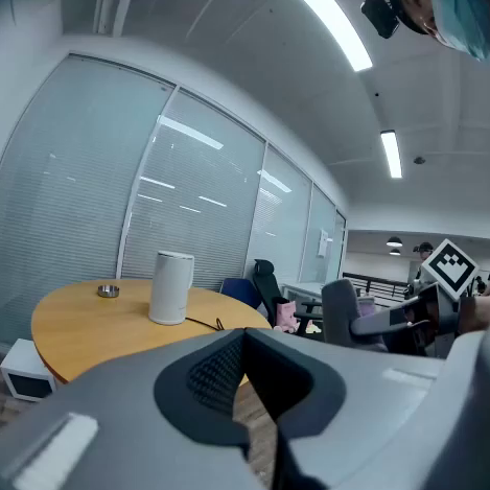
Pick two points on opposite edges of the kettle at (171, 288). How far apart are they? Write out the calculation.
Actual size ≈ 13.1 cm
Edges: (152, 286), (189, 291)
Apparent size = √((189 - 152)² + (291 - 286)²) = 37 px
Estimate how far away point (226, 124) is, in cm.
125.9
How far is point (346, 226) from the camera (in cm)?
386.2
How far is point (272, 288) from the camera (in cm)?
160.5
